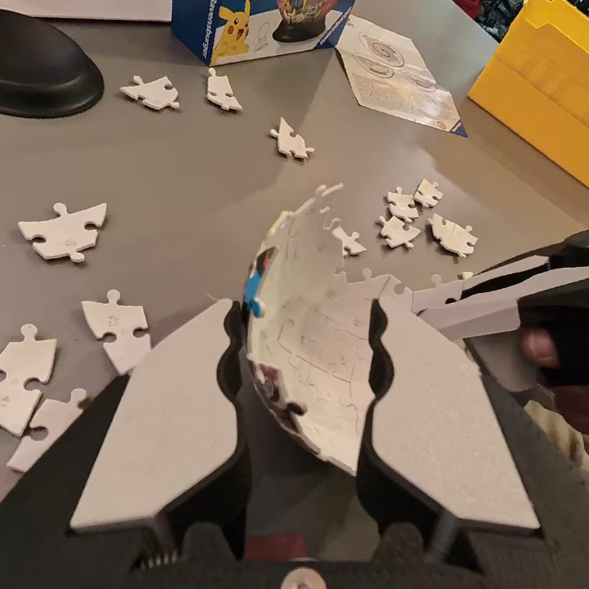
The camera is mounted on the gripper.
### Am I right that the spot at pixel (68, 38) is closer to the camera than the spot at pixel (35, 259), or not? Reply YES or NO.
NO

### Identify whichever of the spot at pixel (112, 428) and the spot at pixel (297, 261) lies farther from the camera.
The spot at pixel (297, 261)

### Length of the straight line joining the spot at pixel (370, 385) and the spot at pixel (177, 128) in inches? Roughly is fine.
9 inches

### Camera distance of the spot at pixel (177, 128) in inches? Roughly is fine.
11 inches

### Check which of the spot at pixel (445, 490) and the spot at pixel (370, 385) is farther from the camera.
The spot at pixel (370, 385)

